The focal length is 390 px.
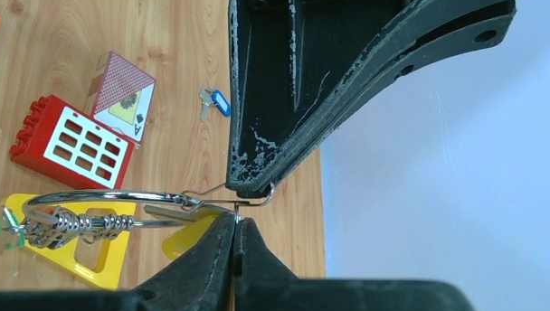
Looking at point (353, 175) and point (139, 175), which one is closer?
point (139, 175)

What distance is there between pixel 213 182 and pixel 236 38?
1.348 ft

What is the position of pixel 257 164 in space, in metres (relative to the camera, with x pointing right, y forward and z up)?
(-0.007, 0.139, -0.003)

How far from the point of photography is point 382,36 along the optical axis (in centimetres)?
13.0

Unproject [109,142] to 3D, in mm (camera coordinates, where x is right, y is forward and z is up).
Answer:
(-167, 384, 13)

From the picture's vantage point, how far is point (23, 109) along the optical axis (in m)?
0.353

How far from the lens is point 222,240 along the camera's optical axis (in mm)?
112

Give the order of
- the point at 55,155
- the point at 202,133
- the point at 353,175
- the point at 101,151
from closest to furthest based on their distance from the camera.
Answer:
the point at 55,155 < the point at 101,151 < the point at 202,133 < the point at 353,175

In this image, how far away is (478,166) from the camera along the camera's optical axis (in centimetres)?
66.1

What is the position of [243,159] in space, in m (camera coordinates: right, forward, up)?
(-0.012, 0.141, -0.002)

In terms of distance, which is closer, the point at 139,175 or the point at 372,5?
the point at 372,5

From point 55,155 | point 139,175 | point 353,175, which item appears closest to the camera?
point 55,155

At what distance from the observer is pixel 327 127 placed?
145 mm

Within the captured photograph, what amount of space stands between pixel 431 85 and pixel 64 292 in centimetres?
78.5

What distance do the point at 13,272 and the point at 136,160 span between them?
0.567 ft

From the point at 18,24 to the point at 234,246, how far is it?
380 mm

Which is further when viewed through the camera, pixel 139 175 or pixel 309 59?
pixel 139 175

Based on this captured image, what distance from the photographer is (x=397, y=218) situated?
713 mm

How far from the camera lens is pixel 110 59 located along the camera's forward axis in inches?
16.50

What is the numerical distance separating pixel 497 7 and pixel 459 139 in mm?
595

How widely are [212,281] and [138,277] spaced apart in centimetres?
37.7

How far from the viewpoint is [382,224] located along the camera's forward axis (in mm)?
725

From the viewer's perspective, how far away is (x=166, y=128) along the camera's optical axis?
493 millimetres
